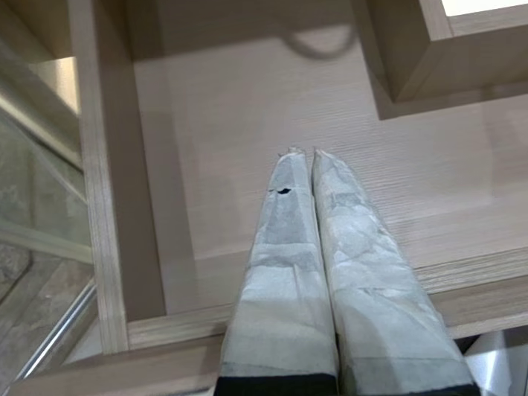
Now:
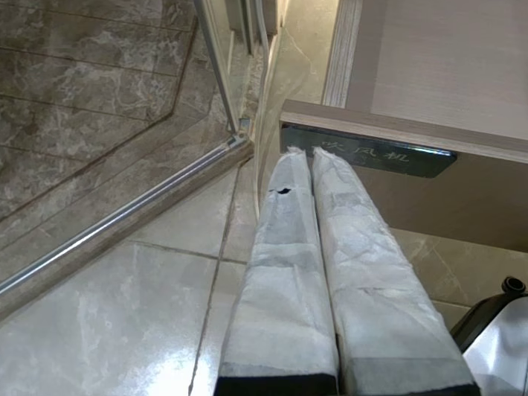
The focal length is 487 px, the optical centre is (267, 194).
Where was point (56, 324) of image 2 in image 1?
out of view
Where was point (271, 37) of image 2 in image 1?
hidden
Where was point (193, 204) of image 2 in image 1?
[86, 348]
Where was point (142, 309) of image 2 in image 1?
out of view
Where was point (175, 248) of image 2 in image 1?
out of view
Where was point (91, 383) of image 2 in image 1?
out of view
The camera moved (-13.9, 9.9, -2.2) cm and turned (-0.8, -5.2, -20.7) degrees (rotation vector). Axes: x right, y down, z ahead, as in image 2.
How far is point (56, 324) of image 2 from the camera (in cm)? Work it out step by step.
In image 1: out of view, so can't triangulate
Estimated depth ≈ 68.6 cm
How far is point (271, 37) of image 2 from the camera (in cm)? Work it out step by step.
In image 1: hidden, so can't triangulate
Estimated depth ≈ 74.8 cm
